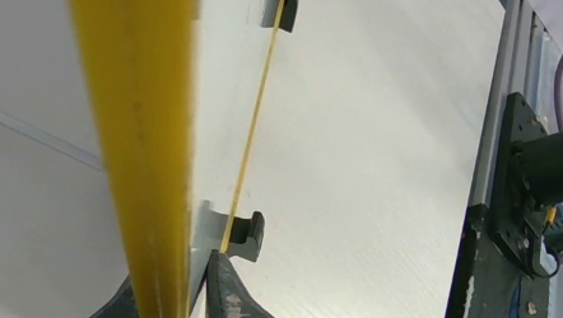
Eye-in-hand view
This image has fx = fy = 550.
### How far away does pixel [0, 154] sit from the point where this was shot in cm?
The camera sees pixel [0, 154] at a depth of 20.9 centimeters.

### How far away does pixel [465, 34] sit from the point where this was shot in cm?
The camera sees pixel [465, 34] at a depth of 58.5 centimeters.

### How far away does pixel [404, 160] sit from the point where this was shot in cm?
The camera sees pixel [404, 160] at a depth of 42.8 centimeters.

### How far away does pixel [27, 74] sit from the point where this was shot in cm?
The camera sees pixel [27, 74] at a depth of 22.9 centimeters.

